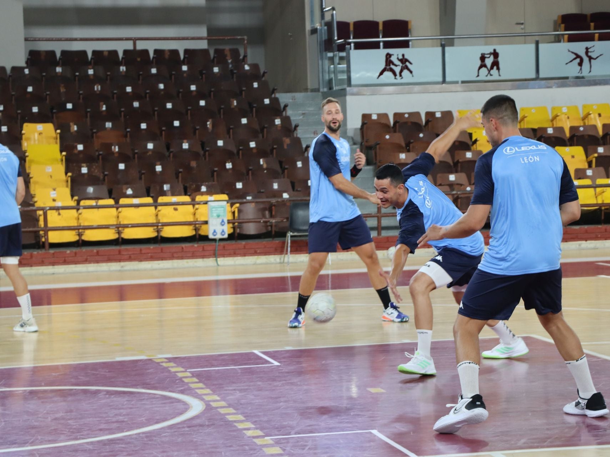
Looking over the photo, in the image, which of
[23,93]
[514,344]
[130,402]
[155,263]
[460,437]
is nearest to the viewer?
[460,437]

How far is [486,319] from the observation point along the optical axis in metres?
4.71

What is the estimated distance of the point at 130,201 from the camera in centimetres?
1565

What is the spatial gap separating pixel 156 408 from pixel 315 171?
367 centimetres

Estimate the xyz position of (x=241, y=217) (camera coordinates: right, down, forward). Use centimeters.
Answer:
(-119, -20, 1606)

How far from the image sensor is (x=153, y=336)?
827 cm

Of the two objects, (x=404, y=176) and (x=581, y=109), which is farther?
(x=581, y=109)

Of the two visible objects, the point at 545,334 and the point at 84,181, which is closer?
the point at 545,334

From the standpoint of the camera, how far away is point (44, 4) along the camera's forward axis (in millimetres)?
25333

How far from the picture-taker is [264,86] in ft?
68.5

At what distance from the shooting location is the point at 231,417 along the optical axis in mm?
5075

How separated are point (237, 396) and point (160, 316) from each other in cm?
414

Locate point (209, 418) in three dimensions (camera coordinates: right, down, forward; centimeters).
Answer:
(-56, 112, 506)

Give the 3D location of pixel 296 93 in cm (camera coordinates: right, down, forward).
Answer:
(-24, -366, 2316)

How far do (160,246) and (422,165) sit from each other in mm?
9523

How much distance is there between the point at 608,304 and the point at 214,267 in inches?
303

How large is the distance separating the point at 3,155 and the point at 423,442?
5575mm

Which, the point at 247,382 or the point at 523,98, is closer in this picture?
the point at 247,382

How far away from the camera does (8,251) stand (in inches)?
330

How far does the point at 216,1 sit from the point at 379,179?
2335 cm

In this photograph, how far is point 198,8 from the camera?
25535mm

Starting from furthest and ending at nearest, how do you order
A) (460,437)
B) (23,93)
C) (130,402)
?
1. (23,93)
2. (130,402)
3. (460,437)

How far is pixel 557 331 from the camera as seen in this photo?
4.83 metres
